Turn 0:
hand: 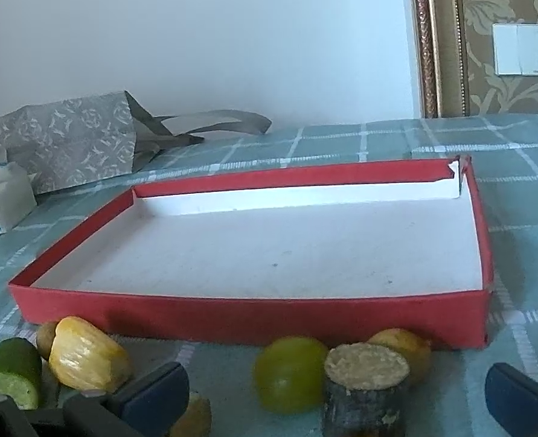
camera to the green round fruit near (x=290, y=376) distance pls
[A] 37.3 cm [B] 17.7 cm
[B] 17.7 cm
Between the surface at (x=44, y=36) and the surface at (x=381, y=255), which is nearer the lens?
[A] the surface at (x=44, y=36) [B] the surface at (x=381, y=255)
[B] the surface at (x=381, y=255)
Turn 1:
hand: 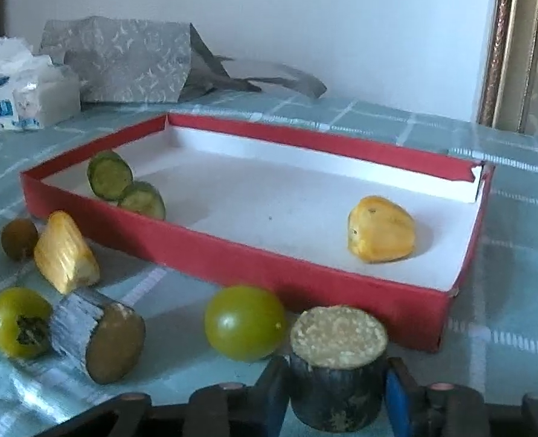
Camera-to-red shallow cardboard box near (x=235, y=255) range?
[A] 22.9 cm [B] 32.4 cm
[A] 22.9 cm
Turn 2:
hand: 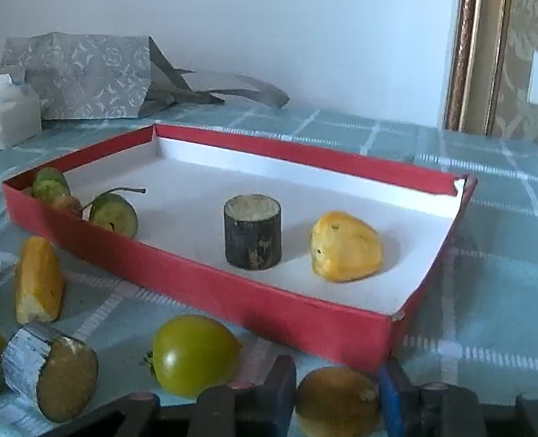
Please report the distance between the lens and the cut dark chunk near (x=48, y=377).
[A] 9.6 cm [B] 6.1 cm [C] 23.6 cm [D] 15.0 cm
[D] 15.0 cm
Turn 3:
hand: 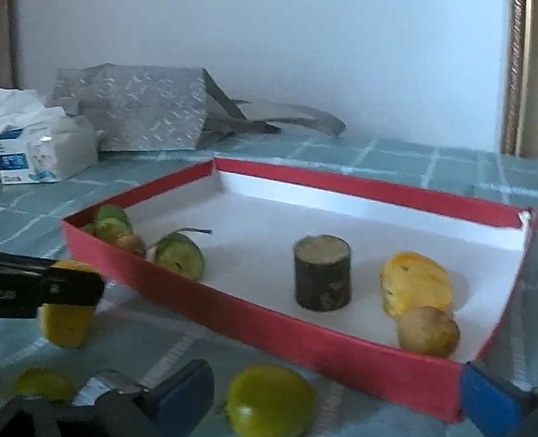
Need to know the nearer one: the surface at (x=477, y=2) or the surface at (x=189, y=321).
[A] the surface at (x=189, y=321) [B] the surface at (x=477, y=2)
[A] the surface at (x=189, y=321)
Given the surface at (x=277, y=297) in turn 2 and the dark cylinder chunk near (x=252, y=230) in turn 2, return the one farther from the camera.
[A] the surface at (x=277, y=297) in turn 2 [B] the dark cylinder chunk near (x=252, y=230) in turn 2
[B] the dark cylinder chunk near (x=252, y=230) in turn 2
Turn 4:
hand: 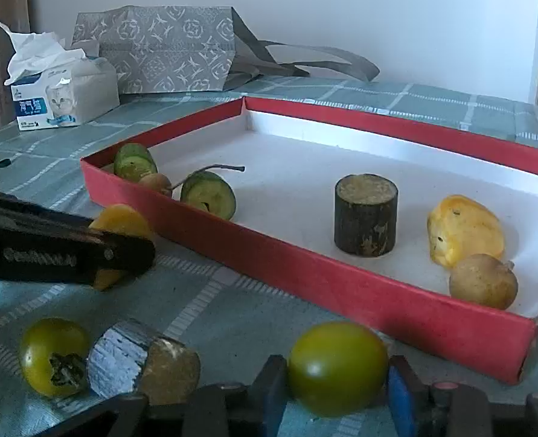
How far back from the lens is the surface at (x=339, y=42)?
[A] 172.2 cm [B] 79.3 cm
[B] 79.3 cm
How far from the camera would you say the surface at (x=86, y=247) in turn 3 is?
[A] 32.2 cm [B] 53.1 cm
[A] 32.2 cm
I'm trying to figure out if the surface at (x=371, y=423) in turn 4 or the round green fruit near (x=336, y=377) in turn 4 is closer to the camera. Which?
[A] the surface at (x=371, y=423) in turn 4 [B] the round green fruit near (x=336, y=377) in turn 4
[B] the round green fruit near (x=336, y=377) in turn 4
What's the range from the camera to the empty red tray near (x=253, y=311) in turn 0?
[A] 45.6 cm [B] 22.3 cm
[B] 22.3 cm
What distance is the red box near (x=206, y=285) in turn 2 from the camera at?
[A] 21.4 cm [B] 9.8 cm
[A] 21.4 cm
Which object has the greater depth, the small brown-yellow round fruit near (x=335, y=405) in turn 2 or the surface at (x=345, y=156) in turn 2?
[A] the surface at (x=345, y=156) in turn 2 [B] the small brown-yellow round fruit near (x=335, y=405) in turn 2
[A] the surface at (x=345, y=156) in turn 2
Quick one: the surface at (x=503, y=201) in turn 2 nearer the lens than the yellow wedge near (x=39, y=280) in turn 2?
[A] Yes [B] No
[B] No
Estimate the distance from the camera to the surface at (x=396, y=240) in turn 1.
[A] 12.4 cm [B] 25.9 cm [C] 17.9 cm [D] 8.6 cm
[B] 25.9 cm
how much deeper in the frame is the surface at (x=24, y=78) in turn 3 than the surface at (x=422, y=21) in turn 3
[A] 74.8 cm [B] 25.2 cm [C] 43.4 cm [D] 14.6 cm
[C] 43.4 cm
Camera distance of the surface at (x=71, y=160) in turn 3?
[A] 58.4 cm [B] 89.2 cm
[A] 58.4 cm
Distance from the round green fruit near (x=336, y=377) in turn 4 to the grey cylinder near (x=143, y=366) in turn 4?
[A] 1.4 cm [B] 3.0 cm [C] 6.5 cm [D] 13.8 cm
[C] 6.5 cm
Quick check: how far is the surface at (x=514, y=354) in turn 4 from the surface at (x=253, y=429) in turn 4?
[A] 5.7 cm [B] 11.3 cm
[B] 11.3 cm
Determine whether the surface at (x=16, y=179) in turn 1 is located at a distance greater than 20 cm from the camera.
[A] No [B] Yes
[B] Yes
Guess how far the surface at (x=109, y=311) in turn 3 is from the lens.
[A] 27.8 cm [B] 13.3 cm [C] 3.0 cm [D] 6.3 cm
[A] 27.8 cm
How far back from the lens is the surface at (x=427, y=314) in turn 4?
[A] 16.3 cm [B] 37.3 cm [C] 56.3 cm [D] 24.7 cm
[A] 16.3 cm
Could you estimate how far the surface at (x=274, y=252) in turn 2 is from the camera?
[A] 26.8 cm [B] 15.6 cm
[A] 26.8 cm
